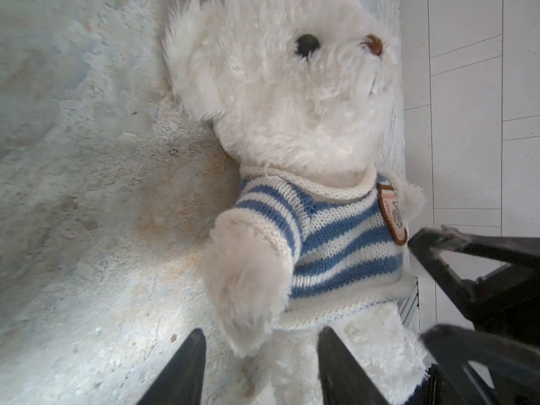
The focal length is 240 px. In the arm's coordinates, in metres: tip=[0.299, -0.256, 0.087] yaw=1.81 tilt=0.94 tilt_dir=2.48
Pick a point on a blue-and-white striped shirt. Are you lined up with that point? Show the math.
Blue-and-white striped shirt: at (336, 233)
Going straight down, the gripper lands at: (254, 340)
Error right in the picture: about 0.056 m
Error up in the picture: about 0.037 m
Picture right, in the arm's axes = (cos(yaw), sin(yaw)) = (cos(1.81), sin(1.81)) = (-0.237, 0.972)
Picture up, in the arm's axes = (-sin(yaw), cos(yaw)) = (-0.972, -0.237)
Move = error right * picture right + error up * picture up = 0.056 * (-0.237, 0.972) + 0.037 * (-0.972, -0.237) = (-0.049, 0.046) m
Target = tip + move = (0.299, -0.256) + (-0.049, 0.046) = (0.250, -0.210) m
Length of the move = sqrt((-0.049)^2 + 0.046^2) = 0.067 m
Lined up (within 0.02 m)? 0.067 >= 0.02, so no
